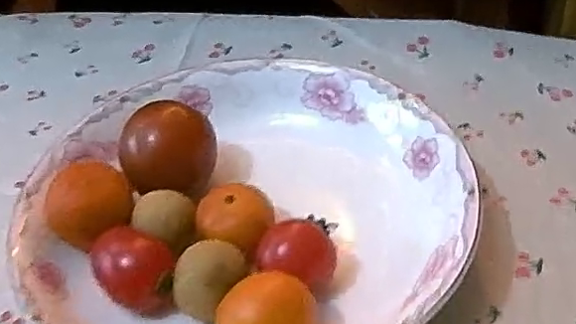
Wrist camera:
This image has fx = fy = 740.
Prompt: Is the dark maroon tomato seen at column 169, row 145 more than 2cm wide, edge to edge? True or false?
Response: true

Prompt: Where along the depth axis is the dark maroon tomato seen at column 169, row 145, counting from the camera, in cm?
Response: about 28.9cm

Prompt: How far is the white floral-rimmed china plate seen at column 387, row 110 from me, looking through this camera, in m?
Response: about 0.323m

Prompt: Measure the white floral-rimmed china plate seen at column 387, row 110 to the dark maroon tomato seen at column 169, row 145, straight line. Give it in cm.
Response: about 9.7cm

